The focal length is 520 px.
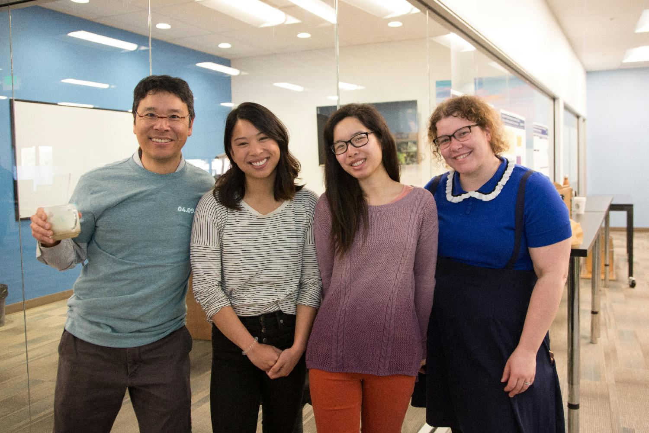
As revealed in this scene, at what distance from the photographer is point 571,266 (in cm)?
219

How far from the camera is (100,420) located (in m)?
1.55

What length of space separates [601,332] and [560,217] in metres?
3.55

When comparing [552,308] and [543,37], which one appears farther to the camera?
[543,37]

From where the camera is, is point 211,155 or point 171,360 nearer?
point 171,360

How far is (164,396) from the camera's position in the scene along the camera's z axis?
156cm

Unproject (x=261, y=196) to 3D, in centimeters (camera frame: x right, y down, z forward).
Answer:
(-20, -6, 161)

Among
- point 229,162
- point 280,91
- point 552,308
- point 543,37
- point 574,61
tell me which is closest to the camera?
point 552,308

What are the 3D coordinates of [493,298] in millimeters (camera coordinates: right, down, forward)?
(500, 244, 1539)

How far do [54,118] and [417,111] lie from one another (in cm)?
193

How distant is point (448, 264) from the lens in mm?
1613

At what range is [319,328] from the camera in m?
1.52

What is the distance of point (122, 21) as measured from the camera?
1.87m

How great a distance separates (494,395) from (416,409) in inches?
51.9

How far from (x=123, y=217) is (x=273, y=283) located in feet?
1.57

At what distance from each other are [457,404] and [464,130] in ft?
2.83

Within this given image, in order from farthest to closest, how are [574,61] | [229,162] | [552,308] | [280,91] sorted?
[574,61] → [280,91] → [229,162] → [552,308]

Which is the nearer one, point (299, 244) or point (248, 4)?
point (299, 244)

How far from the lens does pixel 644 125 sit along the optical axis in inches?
437

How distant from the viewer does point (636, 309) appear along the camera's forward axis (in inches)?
198

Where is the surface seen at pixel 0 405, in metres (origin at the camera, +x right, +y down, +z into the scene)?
(-1.27, 0.74, 2.03)

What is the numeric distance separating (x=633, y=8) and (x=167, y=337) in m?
7.43

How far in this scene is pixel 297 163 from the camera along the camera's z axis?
172 cm
